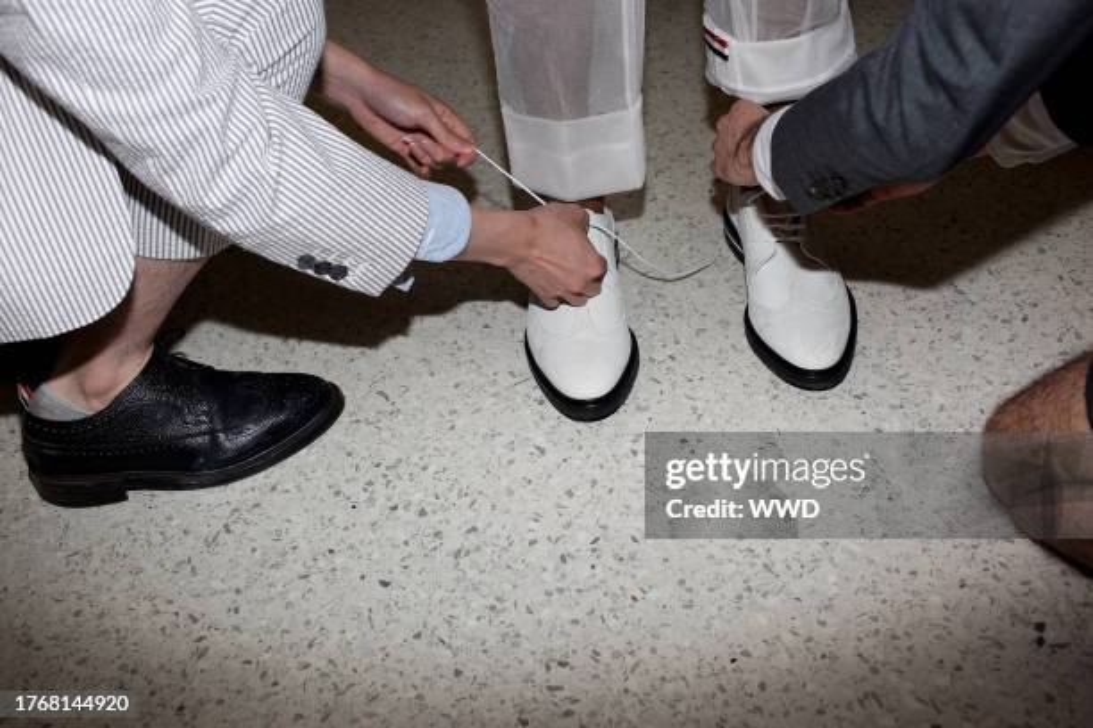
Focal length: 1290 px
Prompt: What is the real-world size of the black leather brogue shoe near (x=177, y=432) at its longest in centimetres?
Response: approx. 29.8 centimeters

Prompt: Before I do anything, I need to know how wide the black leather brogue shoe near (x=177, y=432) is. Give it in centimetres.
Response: approx. 12.5 centimeters

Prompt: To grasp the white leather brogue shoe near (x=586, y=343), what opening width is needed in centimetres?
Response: approx. 10.5 centimeters

